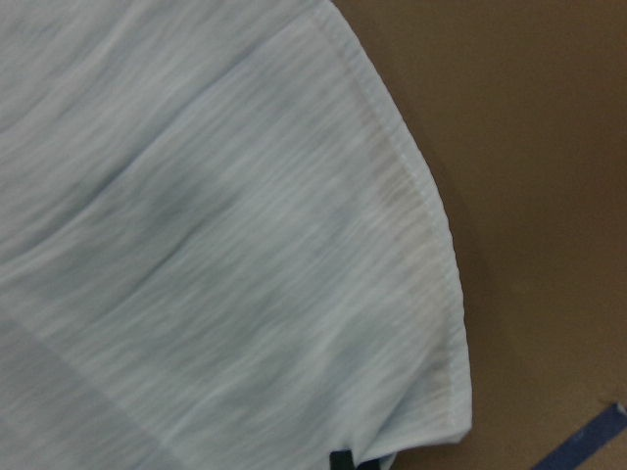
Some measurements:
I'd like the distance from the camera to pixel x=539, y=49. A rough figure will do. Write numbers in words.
Seventeen centimetres.

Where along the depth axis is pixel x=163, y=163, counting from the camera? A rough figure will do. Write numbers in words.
Sixteen centimetres.

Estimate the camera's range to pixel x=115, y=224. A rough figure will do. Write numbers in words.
Sixteen centimetres.

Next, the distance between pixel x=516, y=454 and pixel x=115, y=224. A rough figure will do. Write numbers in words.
Sixteen centimetres.

